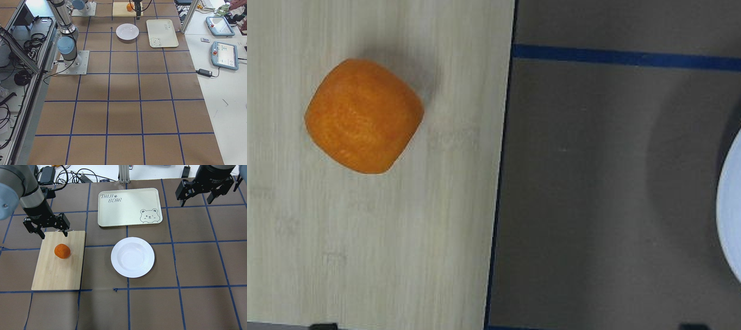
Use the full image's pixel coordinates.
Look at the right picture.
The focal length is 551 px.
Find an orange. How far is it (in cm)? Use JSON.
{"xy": [363, 115], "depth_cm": 31.3}
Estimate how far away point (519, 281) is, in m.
0.427
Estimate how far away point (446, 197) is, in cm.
39.4
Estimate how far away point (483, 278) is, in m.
0.417
